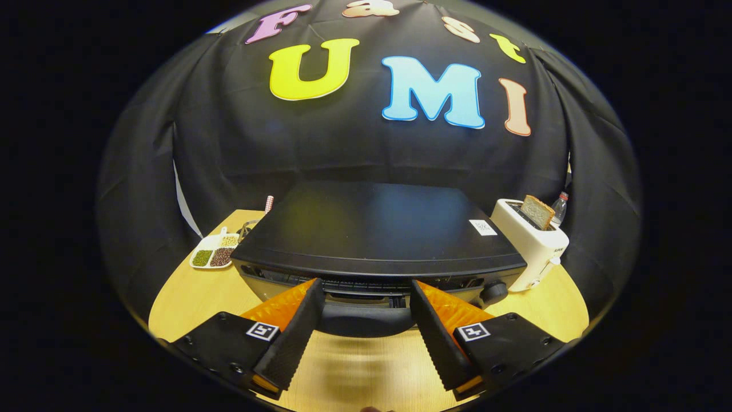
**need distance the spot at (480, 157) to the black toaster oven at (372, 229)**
21.7 in

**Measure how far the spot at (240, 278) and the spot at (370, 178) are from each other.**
18.7 in

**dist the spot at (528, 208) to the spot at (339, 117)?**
22.6 in

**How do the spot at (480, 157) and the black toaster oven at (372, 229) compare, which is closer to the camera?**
The black toaster oven at (372, 229)

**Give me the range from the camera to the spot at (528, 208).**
12.6 in

